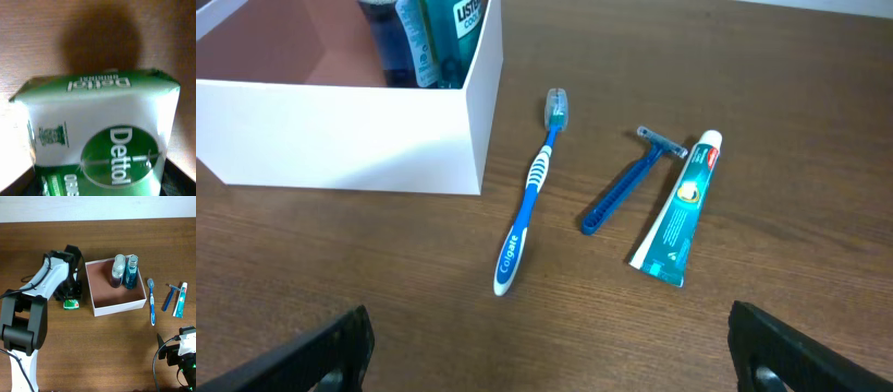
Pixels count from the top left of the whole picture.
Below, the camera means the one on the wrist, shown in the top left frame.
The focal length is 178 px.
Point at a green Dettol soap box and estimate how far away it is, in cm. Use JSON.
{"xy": [100, 125], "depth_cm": 5.7}
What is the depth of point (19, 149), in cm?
12.5
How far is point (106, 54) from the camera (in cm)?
9.0
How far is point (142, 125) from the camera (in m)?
0.06
